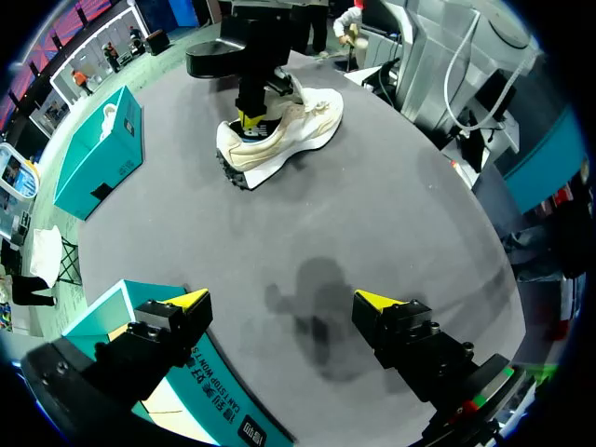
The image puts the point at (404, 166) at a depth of 34.4 cm.
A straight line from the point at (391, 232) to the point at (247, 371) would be 33.0 cm long.
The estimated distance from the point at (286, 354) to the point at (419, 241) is 29.0 cm.
